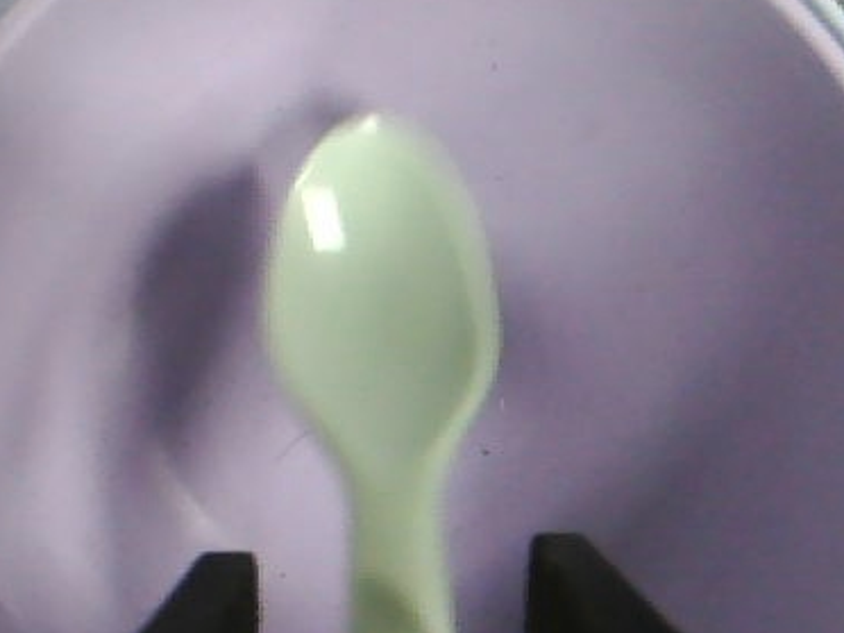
The approach-axis offset between the TCP and the pale mint-green plastic spoon is 2.4 inches.
According to the wrist camera, the pale mint-green plastic spoon sits relative to the claw's center line at 0.7 inches up.
